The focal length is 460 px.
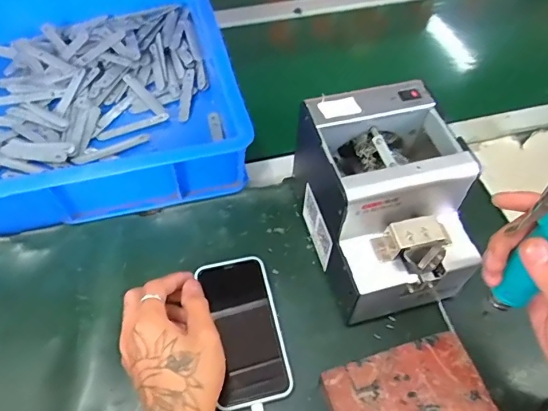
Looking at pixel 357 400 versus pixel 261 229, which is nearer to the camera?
pixel 357 400

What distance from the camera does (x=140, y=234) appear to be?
1.658ft

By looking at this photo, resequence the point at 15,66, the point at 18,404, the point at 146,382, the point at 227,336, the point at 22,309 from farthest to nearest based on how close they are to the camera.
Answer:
1. the point at 227,336
2. the point at 15,66
3. the point at 22,309
4. the point at 18,404
5. the point at 146,382

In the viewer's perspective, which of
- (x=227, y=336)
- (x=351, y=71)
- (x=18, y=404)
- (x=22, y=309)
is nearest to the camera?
(x=18, y=404)

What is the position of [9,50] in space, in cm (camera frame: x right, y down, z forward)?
(-37.3, -21.8, 64.5)

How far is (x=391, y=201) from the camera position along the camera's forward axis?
1.267 ft

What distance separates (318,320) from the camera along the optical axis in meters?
0.457

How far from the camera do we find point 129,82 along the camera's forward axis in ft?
2.083

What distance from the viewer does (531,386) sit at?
479 millimetres

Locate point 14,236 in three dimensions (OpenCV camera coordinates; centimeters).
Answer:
(-28.0, 3.3, 49.5)

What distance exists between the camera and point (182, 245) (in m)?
0.507

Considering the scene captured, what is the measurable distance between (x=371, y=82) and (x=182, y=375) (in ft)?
3.114

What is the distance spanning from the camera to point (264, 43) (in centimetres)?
87.1

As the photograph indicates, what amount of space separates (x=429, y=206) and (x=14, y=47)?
0.600 metres

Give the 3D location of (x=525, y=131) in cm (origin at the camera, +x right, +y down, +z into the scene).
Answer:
(33.0, -9.7, 60.0)

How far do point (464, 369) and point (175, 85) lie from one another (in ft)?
1.614

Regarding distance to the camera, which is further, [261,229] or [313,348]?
[261,229]

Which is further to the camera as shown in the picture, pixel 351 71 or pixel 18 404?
pixel 351 71

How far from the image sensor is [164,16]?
0.709m

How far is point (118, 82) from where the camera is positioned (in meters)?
0.635

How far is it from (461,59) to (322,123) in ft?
3.288

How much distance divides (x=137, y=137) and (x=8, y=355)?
0.287 meters

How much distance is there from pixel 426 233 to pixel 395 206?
3.7 centimetres
